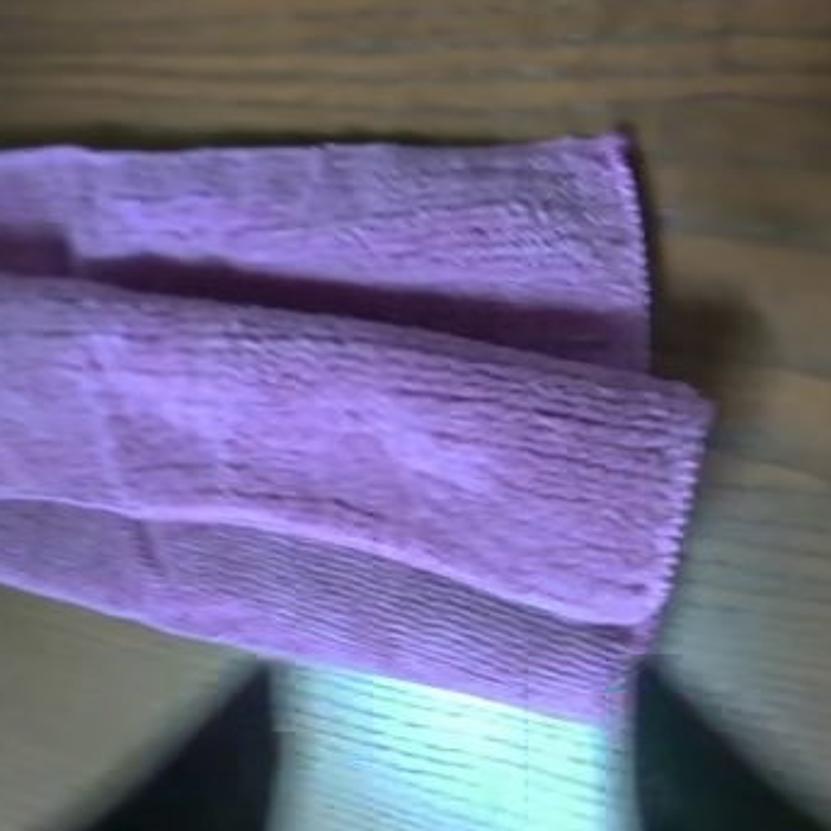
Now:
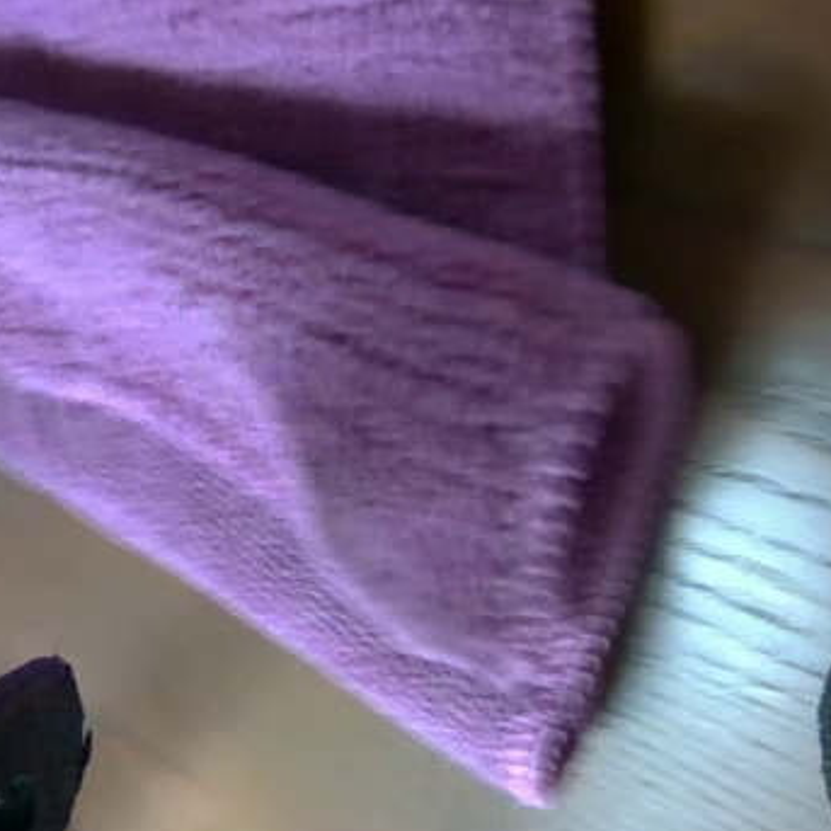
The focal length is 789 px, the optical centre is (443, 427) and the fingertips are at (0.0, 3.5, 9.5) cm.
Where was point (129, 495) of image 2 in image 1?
[242, 591]
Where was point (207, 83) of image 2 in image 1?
[405, 292]
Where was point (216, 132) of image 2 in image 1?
[420, 321]
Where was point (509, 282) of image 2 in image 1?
[647, 384]
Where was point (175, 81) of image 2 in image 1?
[377, 290]
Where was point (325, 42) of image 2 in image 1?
[499, 272]
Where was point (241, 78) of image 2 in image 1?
[434, 289]
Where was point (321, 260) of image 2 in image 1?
[537, 379]
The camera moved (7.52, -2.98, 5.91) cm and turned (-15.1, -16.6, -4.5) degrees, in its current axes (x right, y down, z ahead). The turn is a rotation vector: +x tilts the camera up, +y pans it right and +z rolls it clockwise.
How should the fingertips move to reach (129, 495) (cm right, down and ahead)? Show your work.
Match in image 1: (242, 591)
Lens distortion: small
Without the rotation = (242, 591) rotated by (15.1, 16.6, 4.5) degrees = (474, 371)
Parallax in x = 474 - 129 = 345 px
Pixels from centre = 474 - 443 = 31 px
Depth = (focal length * move right - pixels from centre * move ahead) / parallax = (789 * 7.52 - 31 * 5.91) / 345 = (5933.28 - 183.21) / 345 = 5750.07 / 345 = 16.7 cm
Right of the camera = (x - centre x) * depth / focal length = (129 - 443) * 16.7 / 789 = -6.6 cm
Down from the camera = (y - centre y) * depth / focal length = (495 - 427) * 16.7 / 789 = 1.4 cm
Offset = (right, down, depth) - fingertips = (-6.6, 1.4, 16.7) - (0.0, 3.5, 9.5) = (-6.6, -2.1, 7.2) cm
If I closed now, would that point be between the fingertips? no
